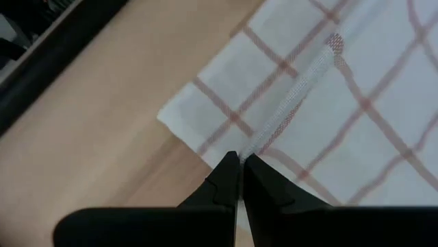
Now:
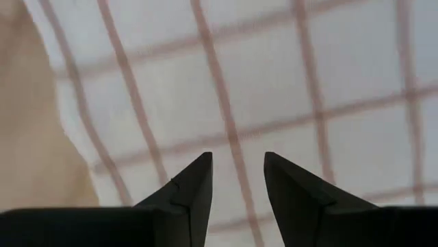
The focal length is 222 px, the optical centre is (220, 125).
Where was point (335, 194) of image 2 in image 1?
on the gripper
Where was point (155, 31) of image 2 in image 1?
[378, 162]
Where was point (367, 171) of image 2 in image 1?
out of view
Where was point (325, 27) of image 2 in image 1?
out of view
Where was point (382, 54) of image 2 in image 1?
out of view
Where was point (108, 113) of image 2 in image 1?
hidden
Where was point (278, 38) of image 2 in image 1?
out of view
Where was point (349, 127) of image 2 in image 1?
out of view
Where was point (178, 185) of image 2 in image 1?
on the gripper
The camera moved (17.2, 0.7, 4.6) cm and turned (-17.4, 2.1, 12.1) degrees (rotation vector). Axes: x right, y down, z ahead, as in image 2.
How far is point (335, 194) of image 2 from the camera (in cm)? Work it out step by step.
Match in image 1: it moves with the camera, so can't triangulate
Depth ≈ 6.5 cm
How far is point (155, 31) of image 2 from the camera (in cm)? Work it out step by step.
Match in image 1: (378, 162)
Lens distortion: small
Corrected for the turn = (378, 162) rotated by (17.4, -2.1, -12.1) degrees = (366, 61)
Parallax in x = 366 − 155 = 211 px
Pixels from centre = 366 − 220 = 146 px
Depth = (focal length × move right − pixels from centre × move ahead) / parallax = (222 × 17.2 − 146 × 4.6) / 211 = (3818.4 − 671.6) / 211 = 3146.8 / 211 = 14.9 cm
